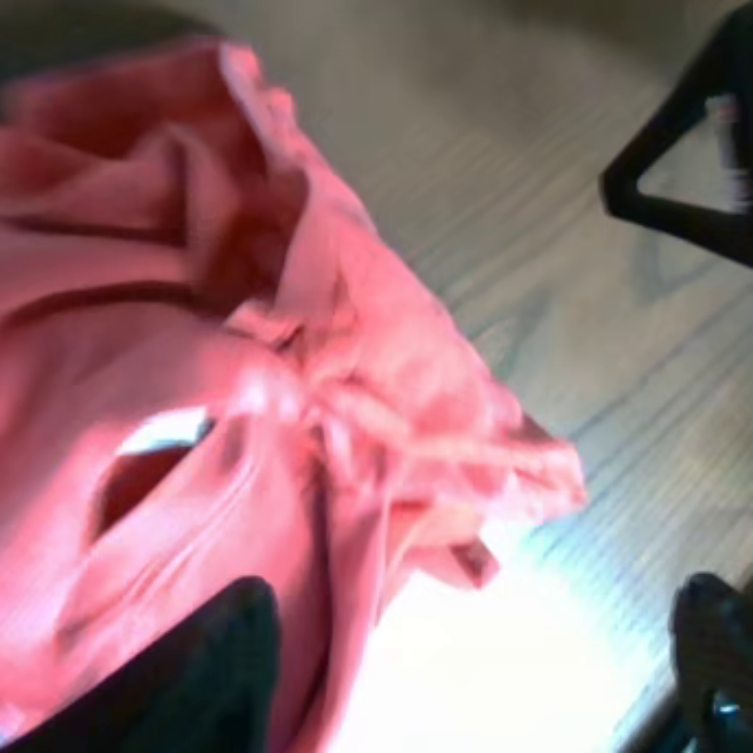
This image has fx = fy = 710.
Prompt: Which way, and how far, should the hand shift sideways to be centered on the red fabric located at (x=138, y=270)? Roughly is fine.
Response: 3 in left to line up with the red fabric located at (x=138, y=270).

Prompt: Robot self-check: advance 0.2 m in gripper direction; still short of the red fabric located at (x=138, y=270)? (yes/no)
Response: no

